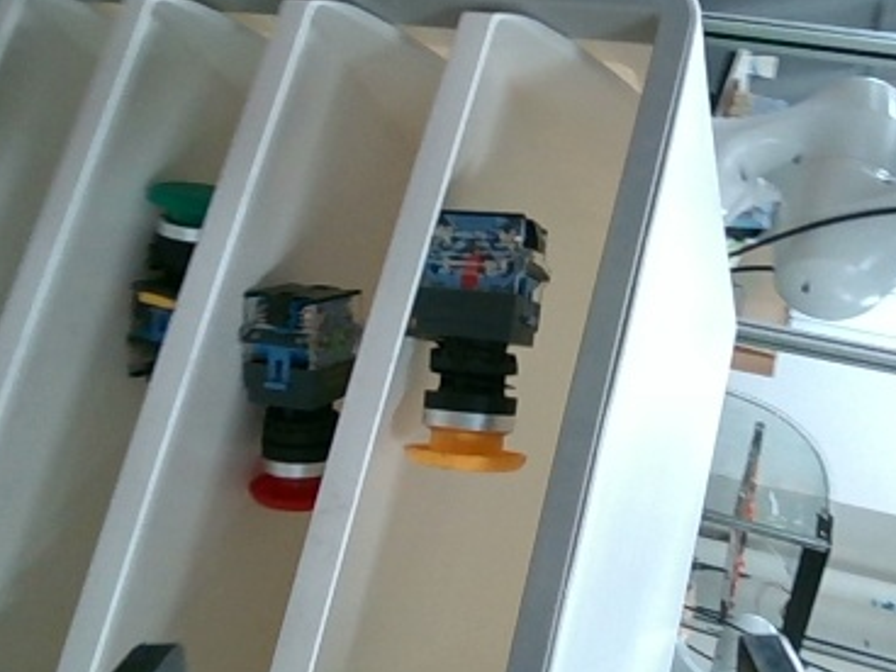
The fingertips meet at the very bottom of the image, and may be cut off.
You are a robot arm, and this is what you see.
Query: Give the distance from the end effector fingertips to the button near (471, 349). Give it in mm. Roughly is fine. Digits only.
Result: 135
